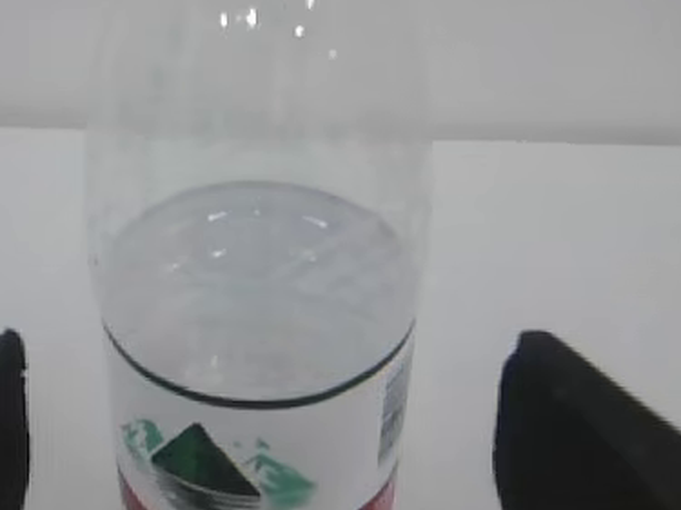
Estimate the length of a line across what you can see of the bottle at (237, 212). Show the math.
True size ≈ 14.8 cm
Edges: (89, 212), (427, 212)
Size in pixels = 427 − 89 = 338 px
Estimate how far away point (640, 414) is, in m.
0.09
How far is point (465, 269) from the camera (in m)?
0.36
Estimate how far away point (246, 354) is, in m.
0.14
